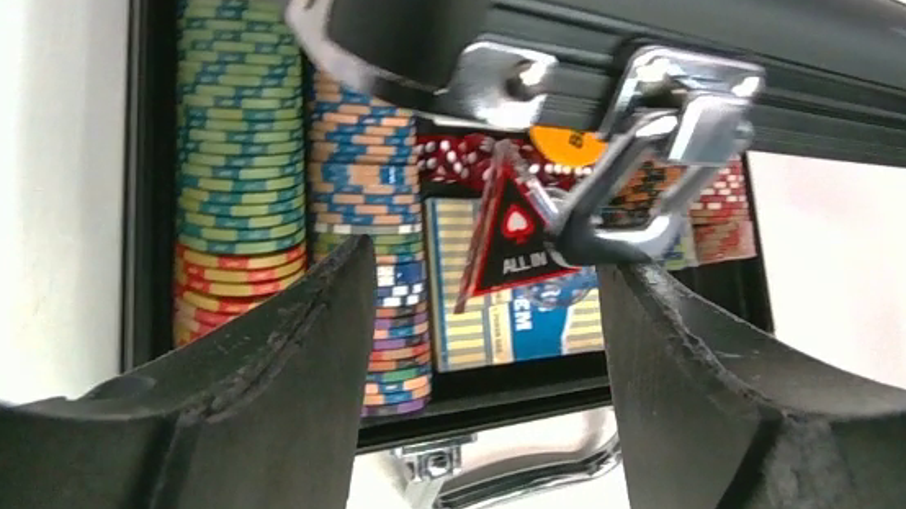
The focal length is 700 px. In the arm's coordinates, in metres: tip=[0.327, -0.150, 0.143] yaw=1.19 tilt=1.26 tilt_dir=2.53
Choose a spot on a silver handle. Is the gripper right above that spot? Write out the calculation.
Silver handle: at (488, 488)
Where the gripper would land: (487, 251)
Error right in the picture ~ 0.090 m
Error up in the picture ~ -0.067 m
Picture right, in the arm's axes = (cos(yaw), sin(yaw)) = (cos(1.19), sin(1.19)) = (0.372, 0.928)
Picture up, in the arm's axes = (-sin(yaw), cos(yaw)) = (-0.928, 0.372)
Move = error right * picture right + error up * picture up = 0.090 * (0.372, 0.928) + (-0.067) * (-0.928, 0.372) = (0.096, 0.059) m
Target = tip + move = (0.327, -0.150) + (0.096, 0.059) = (0.423, -0.091) m
Length of the move = sqrt(0.096**2 + 0.059**2) = 0.113 m
Lined up (within 0.02 m)? 0.113 >= 0.02, so no
